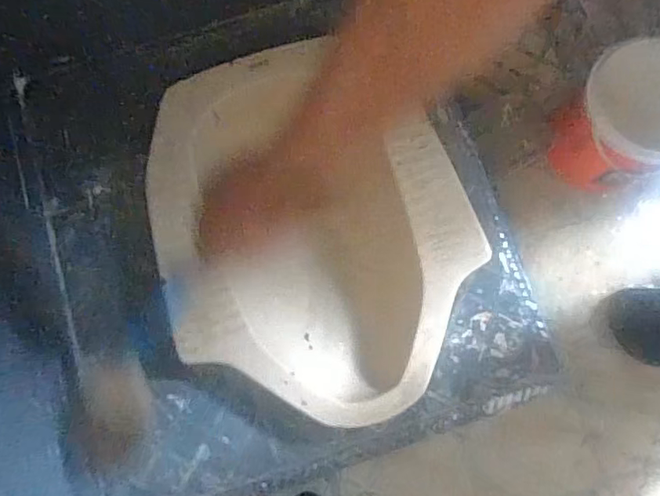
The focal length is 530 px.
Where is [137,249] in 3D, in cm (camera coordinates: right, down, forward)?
(-26.2, 0.3, 72.9)

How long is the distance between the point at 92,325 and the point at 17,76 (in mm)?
311

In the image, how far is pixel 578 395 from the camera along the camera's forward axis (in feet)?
2.899

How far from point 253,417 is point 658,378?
0.672 metres

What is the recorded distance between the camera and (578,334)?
2.927 feet

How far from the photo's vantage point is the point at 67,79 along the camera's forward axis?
654mm

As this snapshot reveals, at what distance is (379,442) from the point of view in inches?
26.21

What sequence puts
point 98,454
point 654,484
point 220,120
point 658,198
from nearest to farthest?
1. point 98,454
2. point 220,120
3. point 654,484
4. point 658,198

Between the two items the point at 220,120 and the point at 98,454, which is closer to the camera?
the point at 98,454

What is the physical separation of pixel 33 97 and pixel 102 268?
0.738ft

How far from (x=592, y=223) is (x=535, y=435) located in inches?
14.87

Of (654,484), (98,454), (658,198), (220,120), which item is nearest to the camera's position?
(98,454)

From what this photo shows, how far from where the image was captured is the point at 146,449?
65.1cm

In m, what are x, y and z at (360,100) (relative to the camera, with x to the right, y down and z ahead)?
(0.043, -0.210, 0.759)

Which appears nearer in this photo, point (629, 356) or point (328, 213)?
point (328, 213)

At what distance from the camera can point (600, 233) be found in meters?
0.937

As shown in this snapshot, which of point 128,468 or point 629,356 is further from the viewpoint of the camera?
point 629,356

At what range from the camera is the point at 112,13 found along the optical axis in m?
0.633

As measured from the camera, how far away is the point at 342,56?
73.8cm

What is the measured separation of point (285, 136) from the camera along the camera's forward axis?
74.1 cm

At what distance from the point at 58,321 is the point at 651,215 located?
0.965m

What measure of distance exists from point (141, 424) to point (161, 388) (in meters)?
0.048

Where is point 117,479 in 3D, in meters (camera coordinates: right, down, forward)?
(-0.253, 0.277, 0.638)
